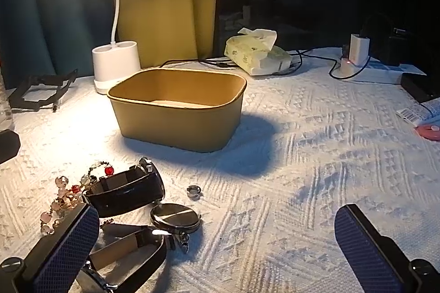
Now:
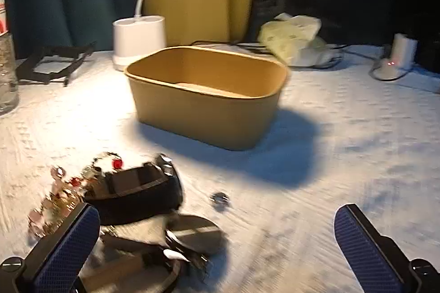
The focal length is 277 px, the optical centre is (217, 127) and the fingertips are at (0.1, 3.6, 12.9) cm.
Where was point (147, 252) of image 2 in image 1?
[139, 233]
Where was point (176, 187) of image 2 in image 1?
[158, 182]
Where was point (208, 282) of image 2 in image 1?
[189, 253]
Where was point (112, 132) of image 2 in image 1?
[101, 147]
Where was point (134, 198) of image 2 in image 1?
[125, 192]
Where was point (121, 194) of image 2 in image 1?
[115, 189]
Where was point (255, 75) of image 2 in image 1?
[219, 87]
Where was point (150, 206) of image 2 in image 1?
[138, 198]
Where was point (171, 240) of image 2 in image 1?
[157, 222]
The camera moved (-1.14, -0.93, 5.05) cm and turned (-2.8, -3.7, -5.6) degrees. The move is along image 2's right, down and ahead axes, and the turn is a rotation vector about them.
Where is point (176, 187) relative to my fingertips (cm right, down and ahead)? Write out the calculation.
Match in image 1: (158, 182)
Lens distortion: small
With the camera's turn undone = (158, 182) rotated by (2.8, 3.7, 5.6) degrees = (173, 162)
Shift in y = 162 - 187 = -25 px
Pixels from centre = 162 - 127 = 35 px
Depth = (focal length * move down - pixels from centre * move ahead) / shift = (277 * (-0.93) - 35 * 5.05) / (-25) = (-257.61 - 176.75) / (-25) = -434.36 / (-25) = 17.4 cm
Right of the camera = (x - centre x) * depth / focal length = (176 - 217) * 17.4 / 277 = -2.6 cm
Down from the camera = (y - centre y) * depth / focal length = (187 - 127) * 17.4 / 277 = 3.8 cm
Offset = (right, down, depth) - fingertips = (-2.6, 3.8, 17.4) - (0.1, 3.6, 12.9) = (-2.7, 0.2, 4.5) cm
Between the fingers? no
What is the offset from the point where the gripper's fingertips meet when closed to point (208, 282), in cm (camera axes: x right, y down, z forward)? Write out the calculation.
Match in image 1: (189, 253)
Lens distortion: too large to triangulate
Depth: about 14.3 cm
Right of the camera: about -0.6 cm
Down from the camera: about 9.0 cm
Offset = (right, down, depth) - fingertips = (-0.6, 9.0, 14.3) - (0.1, 3.6, 12.9) = (-0.7, 5.4, 1.4) cm
Between the fingers? no
